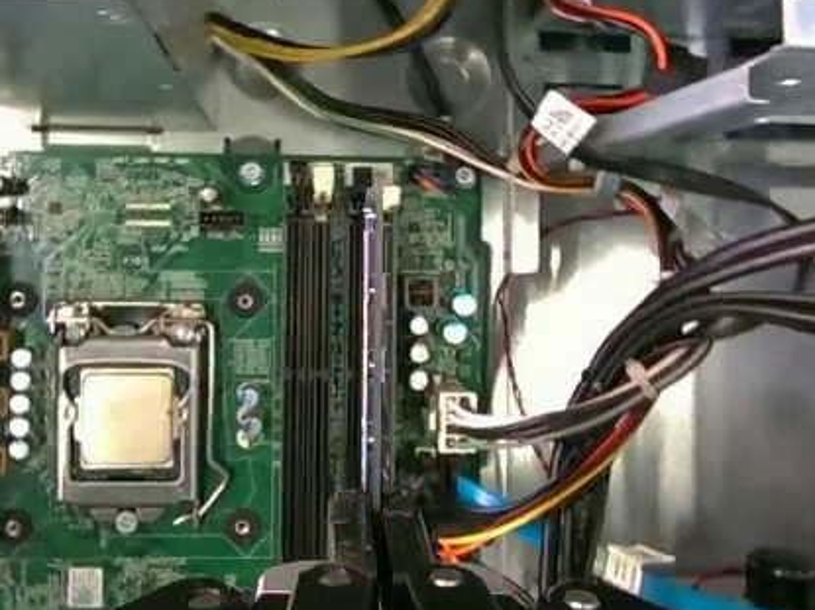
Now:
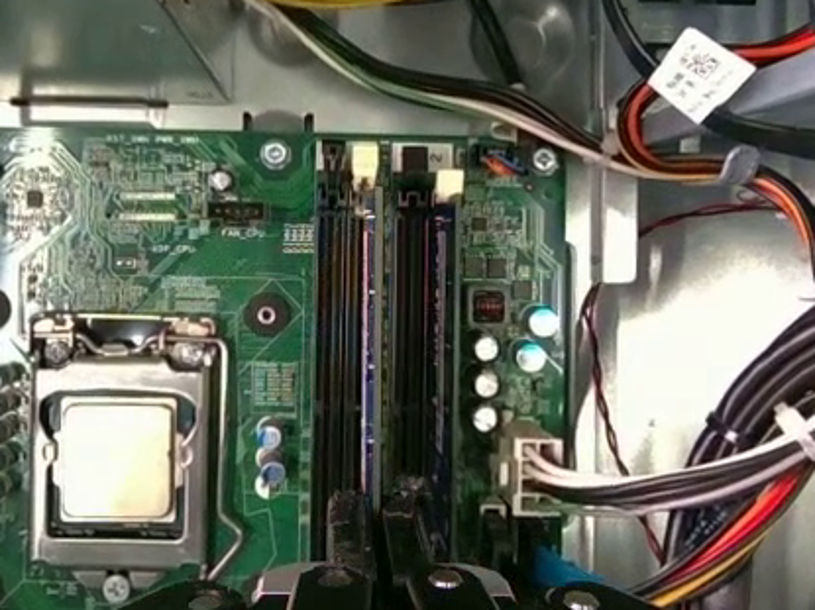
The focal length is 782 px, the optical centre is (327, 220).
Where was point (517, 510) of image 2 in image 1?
[442, 449]
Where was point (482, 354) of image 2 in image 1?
[416, 329]
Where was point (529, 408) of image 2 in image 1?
[454, 373]
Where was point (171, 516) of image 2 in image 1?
[170, 463]
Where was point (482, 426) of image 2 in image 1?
[416, 386]
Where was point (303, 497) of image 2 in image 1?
[276, 446]
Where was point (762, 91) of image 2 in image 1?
[608, 132]
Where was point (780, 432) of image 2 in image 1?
[629, 379]
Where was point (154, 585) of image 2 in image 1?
[156, 519]
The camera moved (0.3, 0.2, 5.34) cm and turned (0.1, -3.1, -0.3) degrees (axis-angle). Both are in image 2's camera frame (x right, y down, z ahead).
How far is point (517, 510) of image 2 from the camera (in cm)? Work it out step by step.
Match in image 1: (442, 449)
Lens distortion: small
Corrected for the turn = (442, 449) rotated by (-0.1, 3.1, 0.3) degrees = (484, 453)
Shift in y = 453 - 510 = -57 px
Pixels from centre = 453 - 220 = 233 px
Depth = (focal length * move down - pixels from centre * move ahead) / shift = (782 * 0.2 - 233 * 5.34) / (-57) = (156.4 - 1244.22) / (-57) = -1087.82 / (-57) = 19.1 cm
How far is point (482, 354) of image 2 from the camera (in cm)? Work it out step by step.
Match in image 1: (416, 329)
Lens distortion: small
Corrected for the turn = (416, 329) rotated by (-0.1, 3.1, 0.3) degrees = (459, 332)
Shift in x = 459 - 482 = -23 px
Pixels from centre = 459 - 327 = 132 px
Depth = (focal length * move right - pixels from centre * move ahead) / shift = (782 * 0.3 - 132 * 5.34) / (-23) = (234.6 - 704.88) / (-23) = -470.28 / (-23) = 20.4 cm
